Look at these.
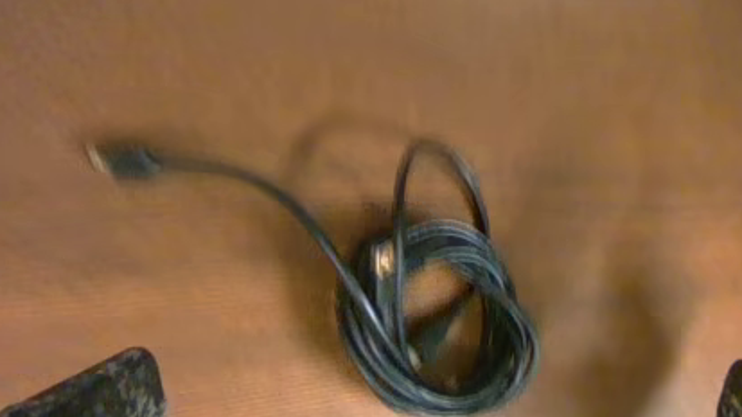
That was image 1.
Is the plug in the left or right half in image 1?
left
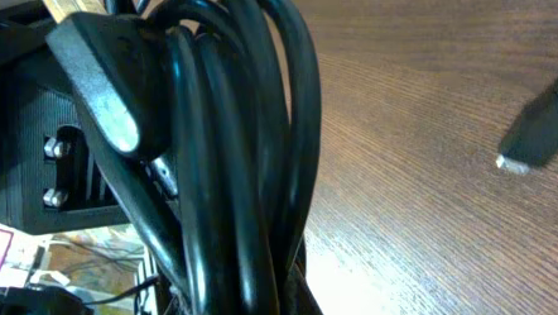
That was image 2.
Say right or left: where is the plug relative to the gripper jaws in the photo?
right
